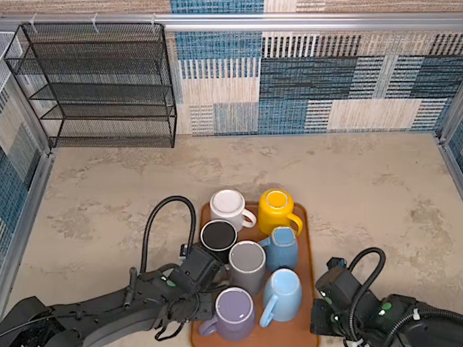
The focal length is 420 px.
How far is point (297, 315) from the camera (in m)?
0.876
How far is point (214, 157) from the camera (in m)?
1.178
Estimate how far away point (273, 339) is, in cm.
85.8
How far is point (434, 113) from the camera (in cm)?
122.7
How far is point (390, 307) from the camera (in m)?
0.646
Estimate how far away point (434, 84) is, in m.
1.144
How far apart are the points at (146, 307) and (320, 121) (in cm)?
84.5
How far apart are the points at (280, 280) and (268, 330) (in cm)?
12.6
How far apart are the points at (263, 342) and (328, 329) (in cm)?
14.0
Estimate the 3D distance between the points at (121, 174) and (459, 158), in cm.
97.1
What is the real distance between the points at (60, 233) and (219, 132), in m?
0.528
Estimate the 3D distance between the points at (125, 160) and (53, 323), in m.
0.748
